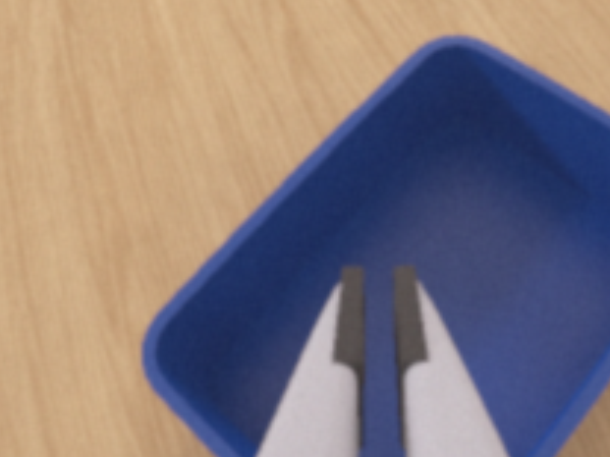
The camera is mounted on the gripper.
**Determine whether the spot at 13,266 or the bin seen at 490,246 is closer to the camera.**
the bin seen at 490,246

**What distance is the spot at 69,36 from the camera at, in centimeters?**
about 36.9 cm

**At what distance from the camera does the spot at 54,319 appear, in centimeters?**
about 28.4 cm

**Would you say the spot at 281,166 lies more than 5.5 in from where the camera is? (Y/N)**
Y

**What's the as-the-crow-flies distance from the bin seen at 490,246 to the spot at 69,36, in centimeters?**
about 27.8 cm

